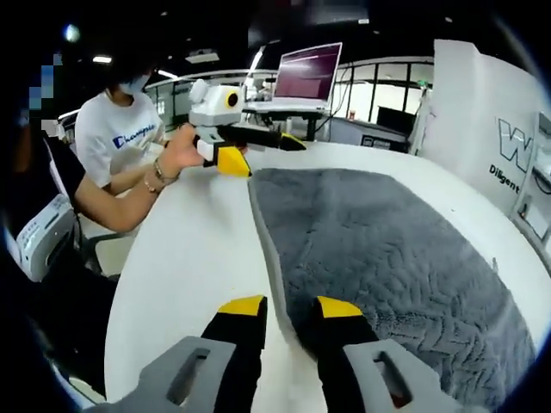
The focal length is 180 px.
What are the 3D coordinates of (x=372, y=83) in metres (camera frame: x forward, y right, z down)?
(3.165, 2.108, -3.187)

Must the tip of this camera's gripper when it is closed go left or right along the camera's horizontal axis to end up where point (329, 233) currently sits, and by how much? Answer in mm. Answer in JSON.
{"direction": "right", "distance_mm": 38}

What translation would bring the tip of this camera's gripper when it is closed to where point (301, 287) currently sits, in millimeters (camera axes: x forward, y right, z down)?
(12, 2, 4)

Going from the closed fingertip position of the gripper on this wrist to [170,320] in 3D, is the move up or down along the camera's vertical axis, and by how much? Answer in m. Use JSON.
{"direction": "down", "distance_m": 0.028}

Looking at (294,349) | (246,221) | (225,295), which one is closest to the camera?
(294,349)

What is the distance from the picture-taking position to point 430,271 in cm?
14.8

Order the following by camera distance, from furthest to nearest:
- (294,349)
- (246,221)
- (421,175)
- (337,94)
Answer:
(337,94) → (421,175) → (246,221) → (294,349)

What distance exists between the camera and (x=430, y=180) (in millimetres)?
457

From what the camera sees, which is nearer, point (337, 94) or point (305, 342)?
point (305, 342)

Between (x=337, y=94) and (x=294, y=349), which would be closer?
(x=294, y=349)

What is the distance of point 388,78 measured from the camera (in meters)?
2.66

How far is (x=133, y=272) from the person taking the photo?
0.433 feet

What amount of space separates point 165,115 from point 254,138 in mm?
7116

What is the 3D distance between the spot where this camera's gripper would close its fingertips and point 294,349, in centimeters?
4.7

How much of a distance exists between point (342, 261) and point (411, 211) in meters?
0.19

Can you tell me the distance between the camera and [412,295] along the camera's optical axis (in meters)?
0.13

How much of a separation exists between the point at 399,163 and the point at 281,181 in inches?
20.32

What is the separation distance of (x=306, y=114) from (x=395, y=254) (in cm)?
51.2

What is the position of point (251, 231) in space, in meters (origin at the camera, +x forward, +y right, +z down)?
(0.205, -0.038, 0.019)

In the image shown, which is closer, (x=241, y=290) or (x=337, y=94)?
(x=241, y=290)

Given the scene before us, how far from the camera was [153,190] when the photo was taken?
0.28 m

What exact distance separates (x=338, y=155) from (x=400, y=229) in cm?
35.7

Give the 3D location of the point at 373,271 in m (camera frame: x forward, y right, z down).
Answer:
(0.155, 0.085, 0.055)

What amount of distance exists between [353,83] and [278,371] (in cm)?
559.6

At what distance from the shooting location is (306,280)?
146mm

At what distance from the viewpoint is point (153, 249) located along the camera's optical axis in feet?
0.53

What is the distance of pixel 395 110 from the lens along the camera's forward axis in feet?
8.66
